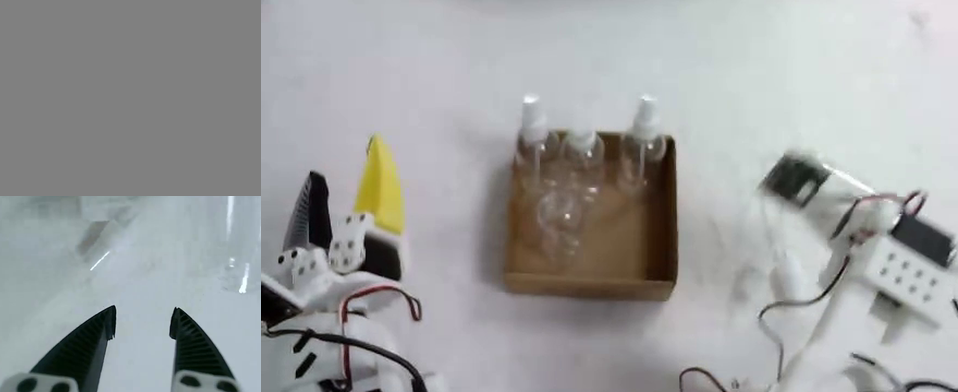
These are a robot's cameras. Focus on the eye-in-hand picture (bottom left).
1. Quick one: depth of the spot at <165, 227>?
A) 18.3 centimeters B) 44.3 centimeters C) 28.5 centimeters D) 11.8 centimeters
A) 18.3 centimeters
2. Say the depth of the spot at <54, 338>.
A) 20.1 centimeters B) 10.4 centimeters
A) 20.1 centimeters
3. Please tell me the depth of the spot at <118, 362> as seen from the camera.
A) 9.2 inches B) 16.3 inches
A) 9.2 inches
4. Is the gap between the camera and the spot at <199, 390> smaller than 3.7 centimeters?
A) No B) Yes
A) No
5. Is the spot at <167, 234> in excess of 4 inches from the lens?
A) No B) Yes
B) Yes
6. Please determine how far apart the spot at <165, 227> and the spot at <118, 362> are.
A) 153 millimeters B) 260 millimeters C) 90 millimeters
A) 153 millimeters
